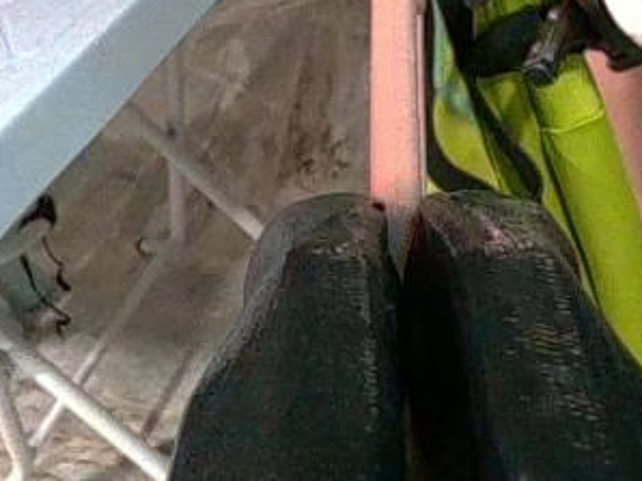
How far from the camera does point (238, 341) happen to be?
6.9cm

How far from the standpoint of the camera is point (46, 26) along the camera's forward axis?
53.3cm

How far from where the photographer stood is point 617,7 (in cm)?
33.7

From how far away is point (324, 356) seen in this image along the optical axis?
0.064 m

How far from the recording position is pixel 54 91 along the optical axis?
47.0 cm

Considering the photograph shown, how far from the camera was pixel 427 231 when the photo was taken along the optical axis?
0.086 metres

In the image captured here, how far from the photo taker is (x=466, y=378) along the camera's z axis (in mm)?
66
